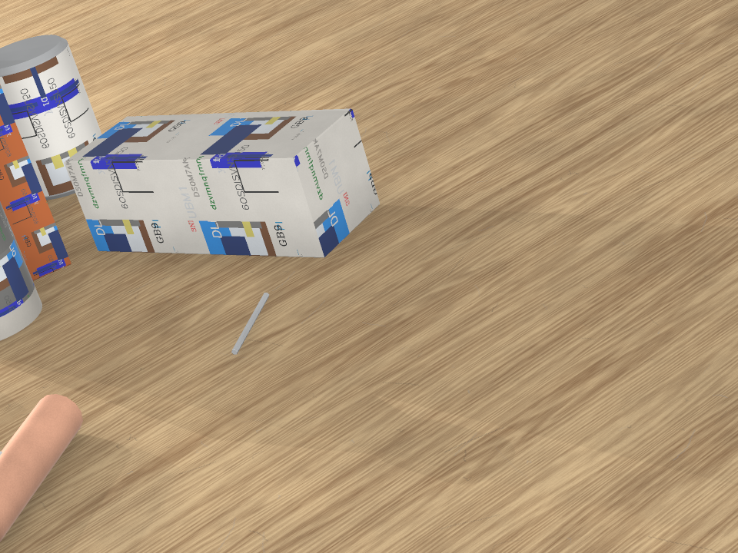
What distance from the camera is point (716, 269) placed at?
2.767 ft

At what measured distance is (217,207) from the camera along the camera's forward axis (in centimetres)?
101.1

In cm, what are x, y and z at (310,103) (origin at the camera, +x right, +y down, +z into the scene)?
(-4.6, -13.8, 124.8)

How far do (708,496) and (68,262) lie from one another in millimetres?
553

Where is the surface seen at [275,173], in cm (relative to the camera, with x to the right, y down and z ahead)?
(-5.8, -6.3, 97.0)

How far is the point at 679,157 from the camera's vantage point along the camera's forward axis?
0.98 m

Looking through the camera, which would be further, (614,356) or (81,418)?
(81,418)

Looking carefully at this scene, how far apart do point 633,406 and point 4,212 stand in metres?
0.49

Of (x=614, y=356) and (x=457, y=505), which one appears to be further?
(x=614, y=356)

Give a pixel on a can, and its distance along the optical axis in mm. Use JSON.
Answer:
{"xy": [48, 107], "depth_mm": 1176}

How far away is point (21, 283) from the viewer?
1.01 m

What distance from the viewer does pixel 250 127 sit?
102.5 centimetres

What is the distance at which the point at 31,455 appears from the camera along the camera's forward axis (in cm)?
81.8

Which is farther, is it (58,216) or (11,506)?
(58,216)

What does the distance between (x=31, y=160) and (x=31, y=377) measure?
29.2cm

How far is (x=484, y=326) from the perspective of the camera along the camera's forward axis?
856 mm

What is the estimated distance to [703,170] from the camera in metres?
0.95

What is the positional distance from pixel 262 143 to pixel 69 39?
0.69 metres
